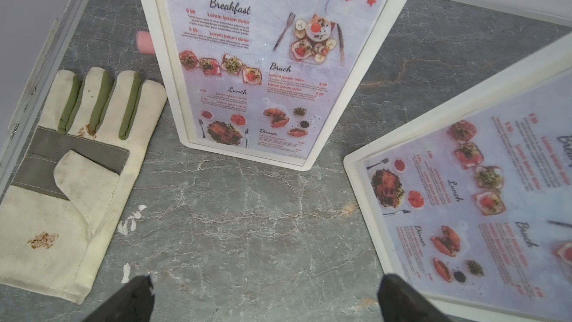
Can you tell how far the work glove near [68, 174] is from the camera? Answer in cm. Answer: The work glove near [68, 174] is at a depth of 28.1 cm.
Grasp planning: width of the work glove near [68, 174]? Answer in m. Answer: Edge to edge, the work glove near [68, 174] spans 0.136 m.
